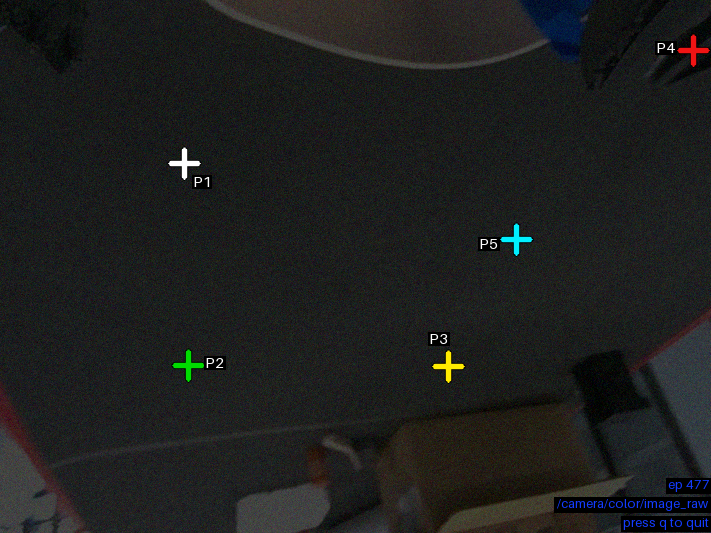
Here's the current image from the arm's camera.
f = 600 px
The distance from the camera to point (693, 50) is 26.1cm.
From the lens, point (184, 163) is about 57.3cm away.
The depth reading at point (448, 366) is 117.9cm.
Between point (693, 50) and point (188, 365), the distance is 84.7cm.
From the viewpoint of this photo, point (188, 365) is 95.6cm away.
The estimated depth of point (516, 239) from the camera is 80.8cm.
